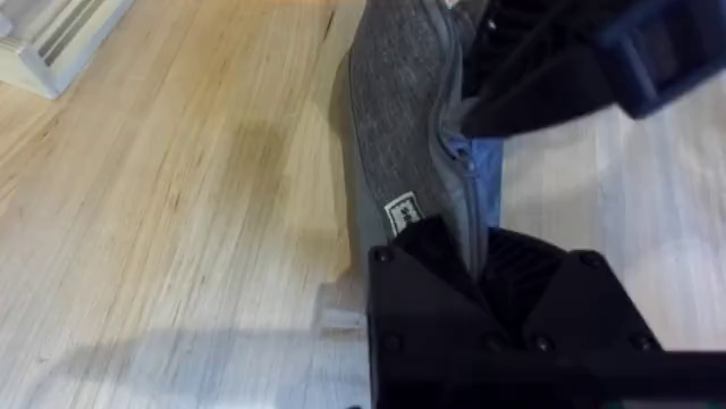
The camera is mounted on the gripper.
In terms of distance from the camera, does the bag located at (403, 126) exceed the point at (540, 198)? nope
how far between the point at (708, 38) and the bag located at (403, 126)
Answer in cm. 12.2 cm
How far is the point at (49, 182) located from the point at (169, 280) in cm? ~9.2 cm
